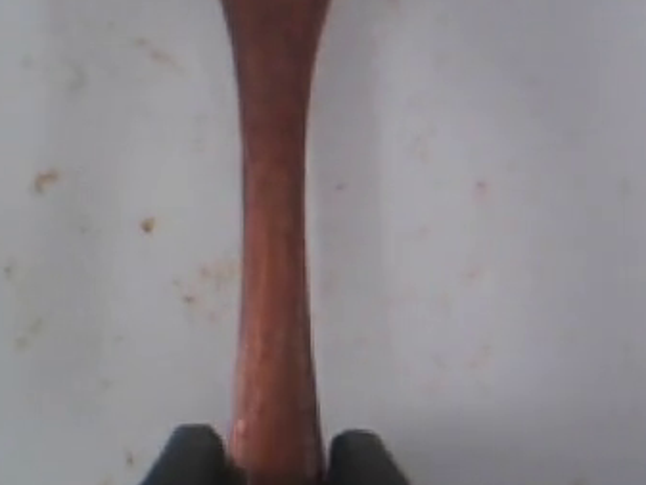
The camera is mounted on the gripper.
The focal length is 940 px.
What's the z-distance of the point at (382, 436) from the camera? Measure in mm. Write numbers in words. one hundred forty-two millimetres
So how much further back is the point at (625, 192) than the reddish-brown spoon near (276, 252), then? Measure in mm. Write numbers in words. fifty millimetres
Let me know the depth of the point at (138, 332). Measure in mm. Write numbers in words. one hundred forty-one millimetres
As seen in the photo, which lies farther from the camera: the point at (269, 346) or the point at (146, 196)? the point at (146, 196)
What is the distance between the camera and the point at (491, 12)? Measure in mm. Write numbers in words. one hundred sixty millimetres
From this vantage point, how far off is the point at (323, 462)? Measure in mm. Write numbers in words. one hundred one millimetres
